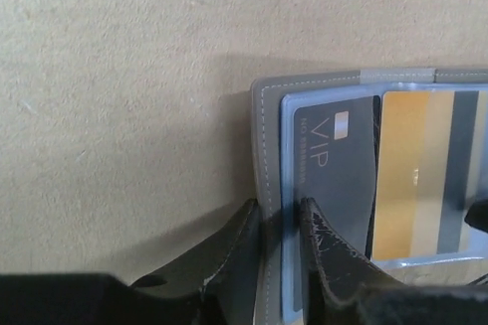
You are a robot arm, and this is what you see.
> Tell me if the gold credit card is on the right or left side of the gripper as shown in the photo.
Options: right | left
right
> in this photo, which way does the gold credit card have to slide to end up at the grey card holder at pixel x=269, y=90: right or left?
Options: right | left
left
